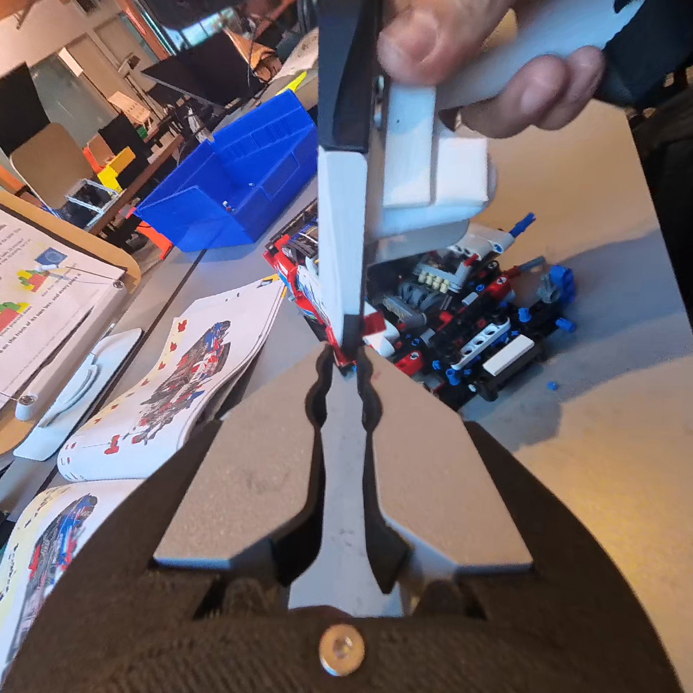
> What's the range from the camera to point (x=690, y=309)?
73.0 cm.
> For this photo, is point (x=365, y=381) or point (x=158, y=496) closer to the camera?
Point (x=158, y=496).
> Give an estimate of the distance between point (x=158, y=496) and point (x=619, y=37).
19.9 cm.
